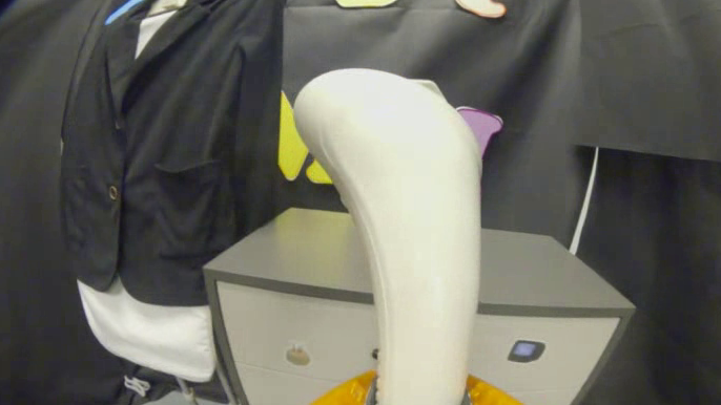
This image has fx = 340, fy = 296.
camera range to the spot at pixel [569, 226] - 86 centimeters.
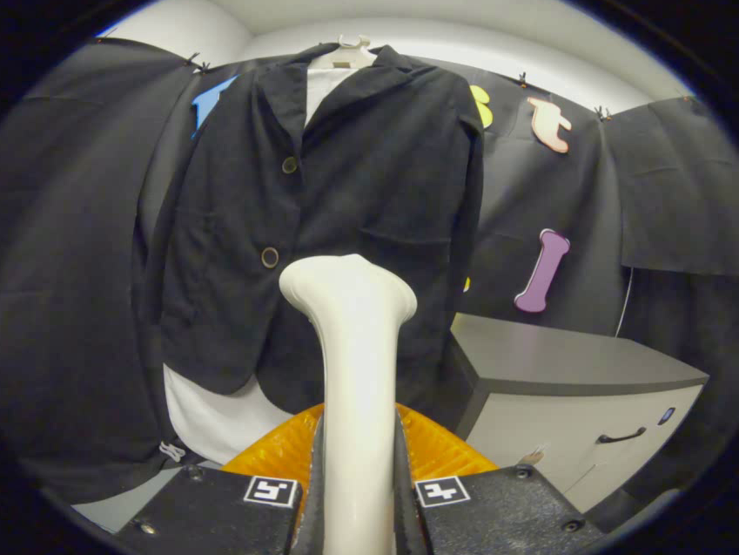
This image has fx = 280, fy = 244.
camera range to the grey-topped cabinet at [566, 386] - 21 centimeters.
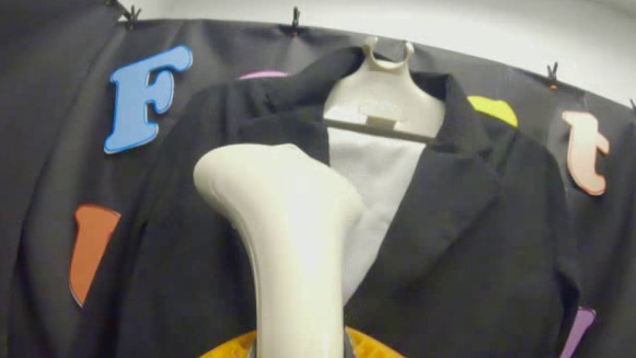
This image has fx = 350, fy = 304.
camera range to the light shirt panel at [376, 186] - 28 centimeters.
